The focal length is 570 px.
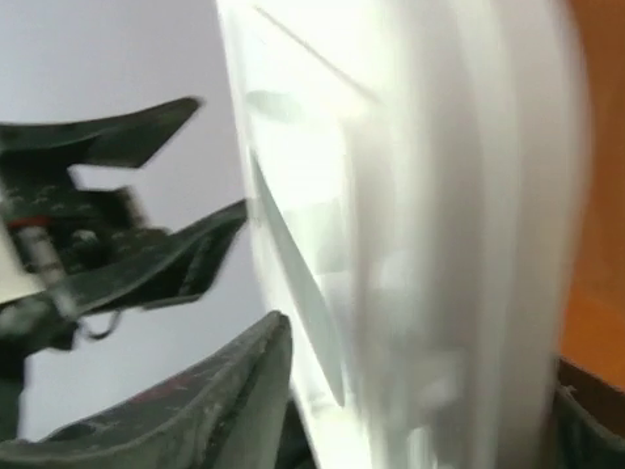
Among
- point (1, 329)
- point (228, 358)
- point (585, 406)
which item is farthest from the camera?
point (1, 329)

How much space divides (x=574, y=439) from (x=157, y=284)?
12.88 inches

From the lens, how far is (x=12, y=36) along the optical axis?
24.85 inches

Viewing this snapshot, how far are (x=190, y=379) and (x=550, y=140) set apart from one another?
0.228 ft

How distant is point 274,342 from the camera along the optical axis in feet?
0.414

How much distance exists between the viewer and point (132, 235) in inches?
15.96

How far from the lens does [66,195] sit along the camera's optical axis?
39.4 cm

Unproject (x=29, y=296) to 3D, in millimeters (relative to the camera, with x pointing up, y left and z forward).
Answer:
(-39, 172, 378)

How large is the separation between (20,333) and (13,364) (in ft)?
0.104

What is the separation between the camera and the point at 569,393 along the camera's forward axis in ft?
0.279

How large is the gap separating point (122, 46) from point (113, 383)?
0.480 m

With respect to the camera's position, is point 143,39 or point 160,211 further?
point 160,211

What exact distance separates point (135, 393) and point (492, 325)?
0.892 meters

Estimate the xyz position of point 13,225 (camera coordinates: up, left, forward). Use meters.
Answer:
(0.005, 0.170, 0.357)

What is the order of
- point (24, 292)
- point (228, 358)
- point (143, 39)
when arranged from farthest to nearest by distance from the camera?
point (143, 39) > point (24, 292) > point (228, 358)

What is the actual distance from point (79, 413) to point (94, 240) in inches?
22.92

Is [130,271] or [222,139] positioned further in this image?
[222,139]

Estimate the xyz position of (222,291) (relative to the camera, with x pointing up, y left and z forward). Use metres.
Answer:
(-0.085, 0.130, 0.872)

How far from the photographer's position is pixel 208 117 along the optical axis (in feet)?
2.423

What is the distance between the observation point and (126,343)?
85.4 cm

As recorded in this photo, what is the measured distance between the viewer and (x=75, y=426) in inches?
3.22

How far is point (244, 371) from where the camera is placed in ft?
0.342
